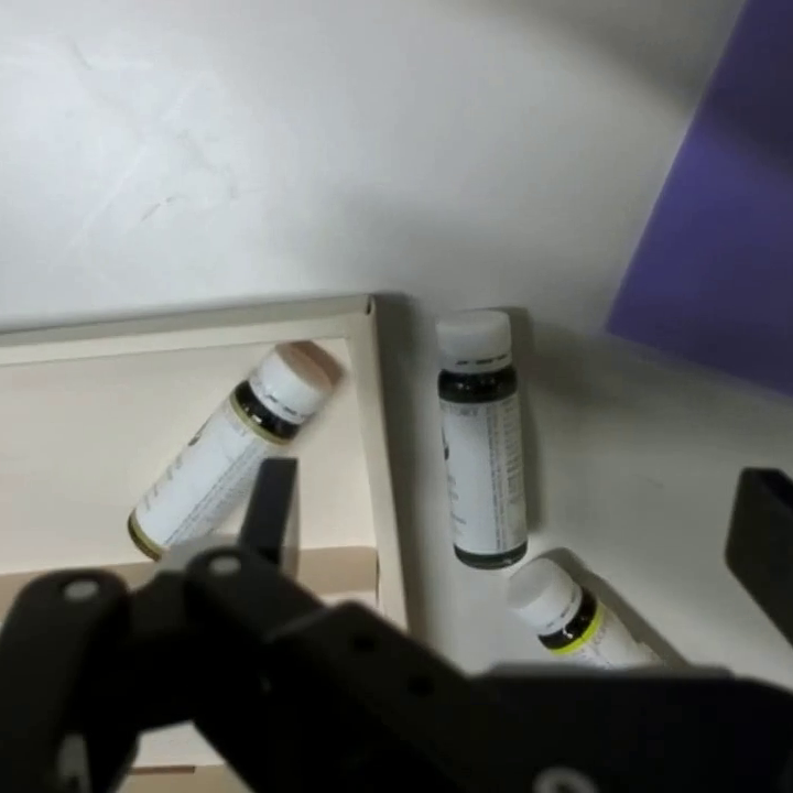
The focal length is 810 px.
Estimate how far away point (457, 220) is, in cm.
24.0
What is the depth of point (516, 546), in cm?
25.5
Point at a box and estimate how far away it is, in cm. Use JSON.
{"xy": [382, 462], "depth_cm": 24.1}
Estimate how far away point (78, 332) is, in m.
0.246
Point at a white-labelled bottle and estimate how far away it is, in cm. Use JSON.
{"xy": [210, 473], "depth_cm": 24.3}
